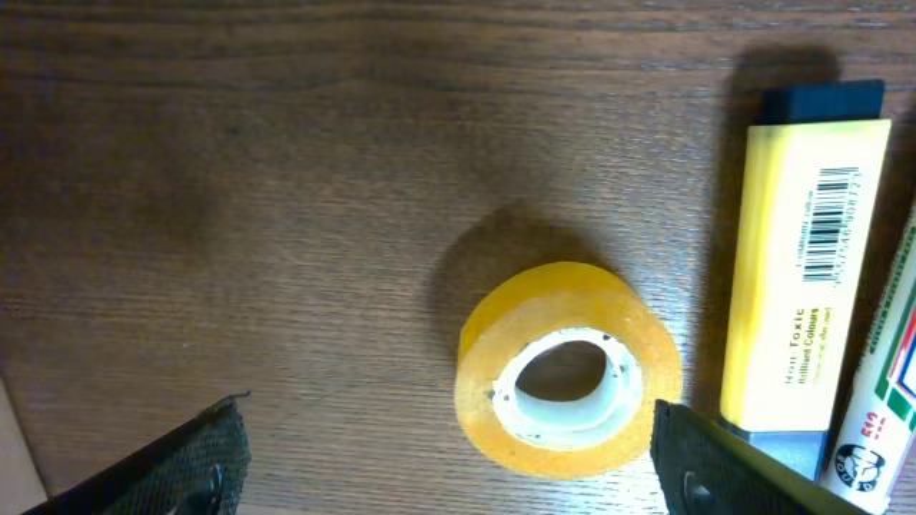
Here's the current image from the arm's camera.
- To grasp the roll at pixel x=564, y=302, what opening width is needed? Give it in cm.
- About 5.5 cm
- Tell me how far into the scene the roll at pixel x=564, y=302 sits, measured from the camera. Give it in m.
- About 0.107 m
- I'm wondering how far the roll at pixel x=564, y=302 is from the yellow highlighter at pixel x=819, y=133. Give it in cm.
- About 6.3 cm
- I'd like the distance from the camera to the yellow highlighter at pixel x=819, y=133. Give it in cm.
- About 9.6 cm
